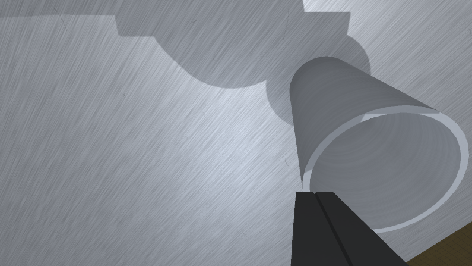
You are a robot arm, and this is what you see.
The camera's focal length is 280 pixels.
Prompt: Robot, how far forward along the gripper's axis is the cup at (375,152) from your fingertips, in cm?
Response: 7.5 centimetres.

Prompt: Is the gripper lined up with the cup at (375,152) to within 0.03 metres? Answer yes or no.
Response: no

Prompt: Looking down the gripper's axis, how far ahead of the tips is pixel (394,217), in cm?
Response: 3.6 centimetres more.

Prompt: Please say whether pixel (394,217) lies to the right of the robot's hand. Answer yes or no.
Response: yes

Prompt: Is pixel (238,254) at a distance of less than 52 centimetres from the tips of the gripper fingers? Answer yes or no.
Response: yes

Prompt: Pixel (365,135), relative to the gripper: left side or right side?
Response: From what I can see, right.

